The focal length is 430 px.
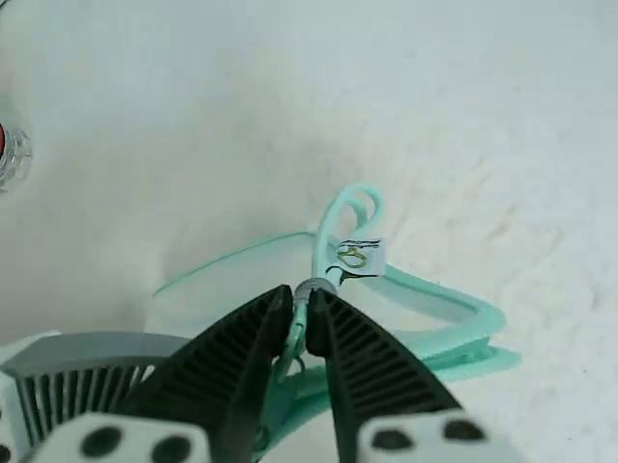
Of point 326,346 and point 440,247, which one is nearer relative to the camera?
point 326,346

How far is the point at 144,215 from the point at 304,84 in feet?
0.517

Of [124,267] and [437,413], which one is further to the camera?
[124,267]

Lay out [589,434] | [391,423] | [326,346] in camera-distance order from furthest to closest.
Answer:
[589,434], [326,346], [391,423]

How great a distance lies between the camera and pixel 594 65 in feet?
1.058

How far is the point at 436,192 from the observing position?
0.318m

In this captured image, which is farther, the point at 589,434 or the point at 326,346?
the point at 589,434

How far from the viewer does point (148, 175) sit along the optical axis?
0.332 m

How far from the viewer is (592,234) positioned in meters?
0.308

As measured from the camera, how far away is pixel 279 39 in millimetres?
342

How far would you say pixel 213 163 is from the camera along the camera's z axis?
1.086 ft

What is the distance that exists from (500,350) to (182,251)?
238 mm

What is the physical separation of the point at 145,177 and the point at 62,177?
6.5 cm

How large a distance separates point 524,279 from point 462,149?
0.103 meters

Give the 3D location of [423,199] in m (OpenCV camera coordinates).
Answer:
(0.077, -0.024, 0.318)

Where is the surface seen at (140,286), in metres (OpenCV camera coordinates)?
(-0.130, 0.041, 0.320)

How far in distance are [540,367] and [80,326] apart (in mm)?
326

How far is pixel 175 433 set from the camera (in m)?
0.073

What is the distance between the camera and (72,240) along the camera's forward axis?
328mm

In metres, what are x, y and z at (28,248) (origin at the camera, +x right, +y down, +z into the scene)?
(-0.218, 0.012, 0.329)

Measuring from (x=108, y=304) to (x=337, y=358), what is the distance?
0.269 metres

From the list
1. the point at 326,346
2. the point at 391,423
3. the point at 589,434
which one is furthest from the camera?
the point at 589,434

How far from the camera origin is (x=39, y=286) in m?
0.324
